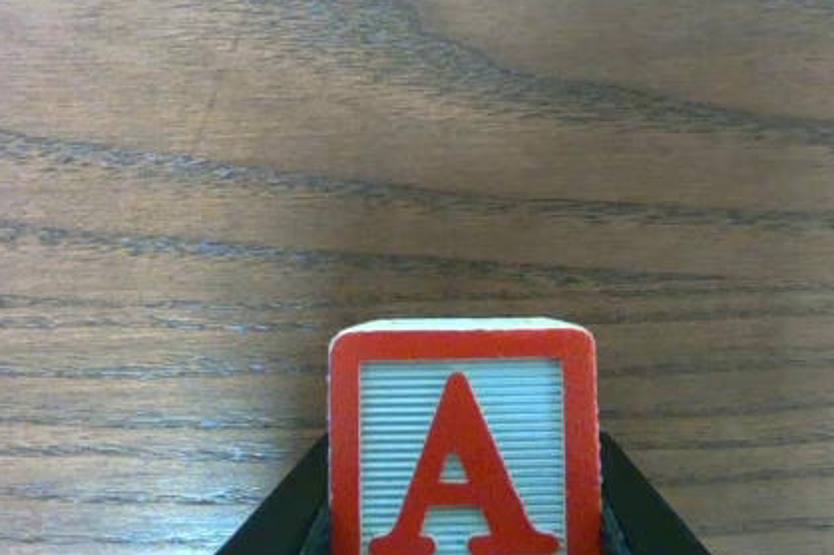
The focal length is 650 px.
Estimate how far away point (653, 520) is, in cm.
6.7
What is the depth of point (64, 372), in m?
0.103
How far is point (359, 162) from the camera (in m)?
0.106
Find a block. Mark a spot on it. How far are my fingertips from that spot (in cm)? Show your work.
Where the fingertips would meet: at (454, 466), depth ≈ 9.5 cm
Block: at (462, 394), depth ≈ 7.3 cm
Forward = object depth - fingertip depth = 7.3 - 9.5 = -2.2 cm
Right of the fingertips ≈ 0.1 cm
Down from the fingertips ≈ -1.6 cm
Distance = sqrt(forward^2 + right^2 + down^2) = sqrt((-2.2)^2 + 0.1^2 + (-1.6)^2) = 2.7 cm
